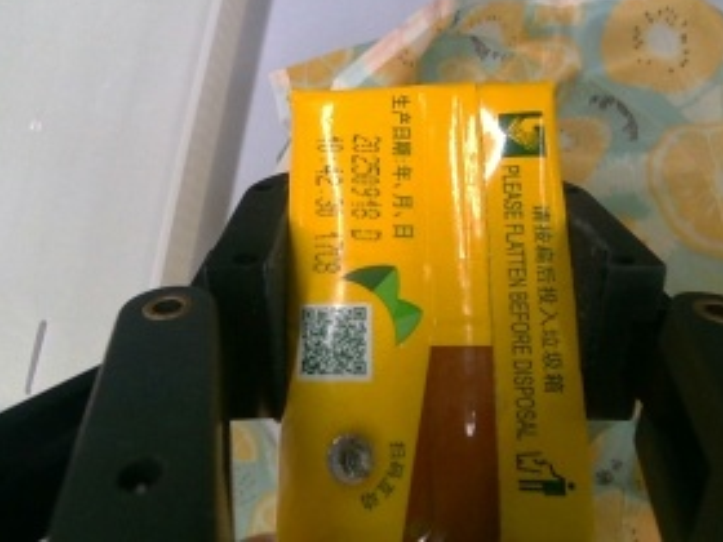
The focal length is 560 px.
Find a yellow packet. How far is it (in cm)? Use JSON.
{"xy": [432, 445], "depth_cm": 8.2}
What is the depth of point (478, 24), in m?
0.229
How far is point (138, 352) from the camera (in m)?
0.067
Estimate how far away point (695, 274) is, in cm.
18.7
